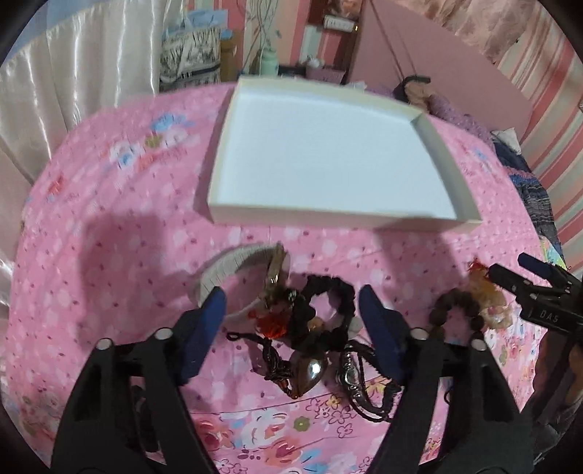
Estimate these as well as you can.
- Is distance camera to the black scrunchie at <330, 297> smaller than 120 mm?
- No.
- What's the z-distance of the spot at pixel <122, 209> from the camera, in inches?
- About 7.2 in.
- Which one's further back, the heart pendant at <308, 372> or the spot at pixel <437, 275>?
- The spot at pixel <437, 275>.
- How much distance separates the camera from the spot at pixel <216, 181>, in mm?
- About 196 mm.
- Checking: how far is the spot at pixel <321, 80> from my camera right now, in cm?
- About 92.7 cm.
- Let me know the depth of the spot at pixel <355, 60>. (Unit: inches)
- About 31.7 in.
